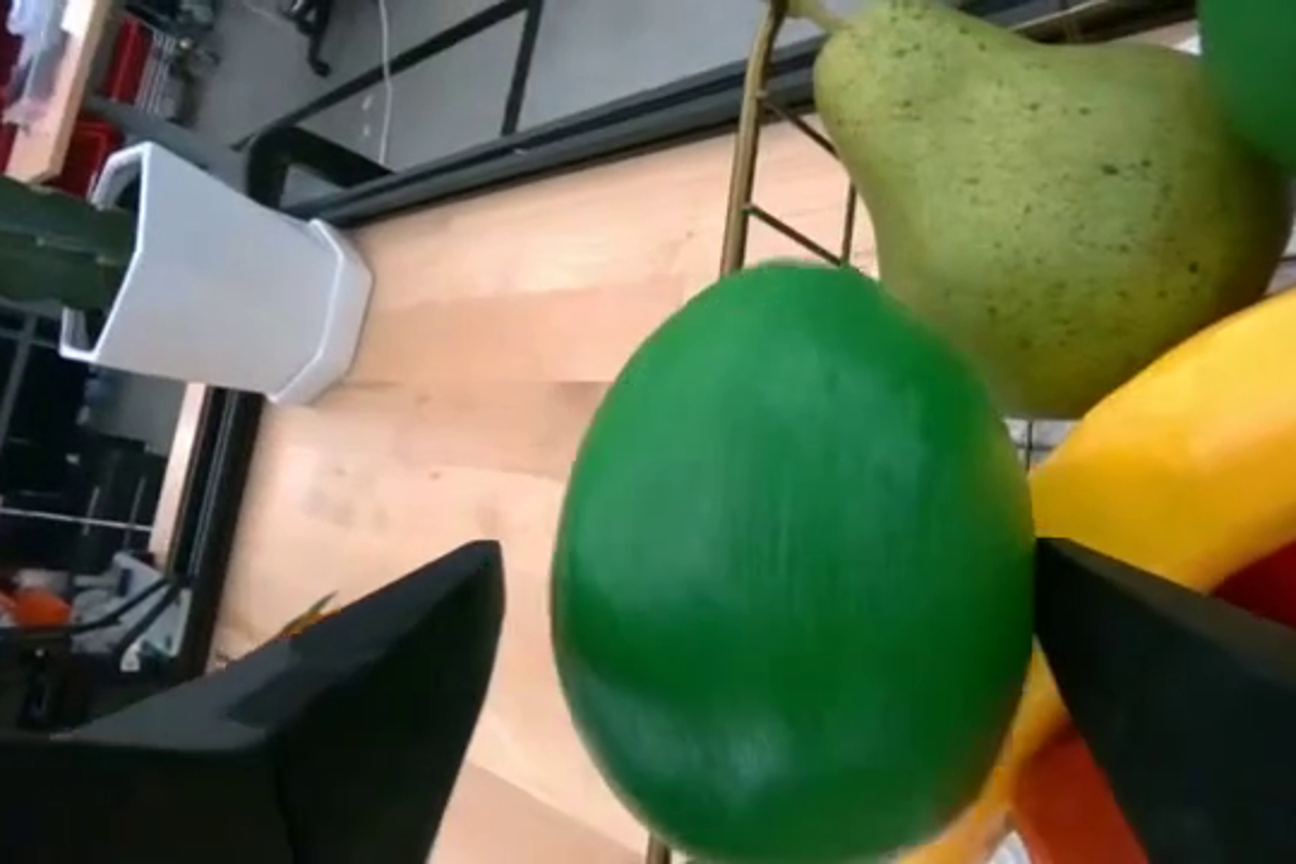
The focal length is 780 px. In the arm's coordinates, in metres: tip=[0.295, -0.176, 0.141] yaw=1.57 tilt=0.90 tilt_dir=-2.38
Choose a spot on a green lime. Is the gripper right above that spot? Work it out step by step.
Green lime: pixel (795, 565)
Going straight down, the gripper lands at: (764, 568)
Offset right in the image ≈ 0.017 m
Offset up in the image ≈ -0.002 m
Image right, in the arm's axes = (cos(yaw), sin(yaw)) = (cos(1.57), sin(1.57)) = (0.001, 1.000)
Image up, in the arm's axes = (-sin(yaw), cos(yaw)) = (-1.000, 0.001)
Move = offset right × image right + offset up × image up = 0.017 × (0.001, 1.000) + (-0.002) × (-1.000, 0.001) = (0.002, 0.017) m
New position = tip + move = (0.295, -0.176) + (0.002, 0.017) = (0.297, -0.159) m
Length of the move = √(0.002² + 0.017²) = 0.017 m
Lined up (within 0.02 m)? 0.017 < 0.02, so yes
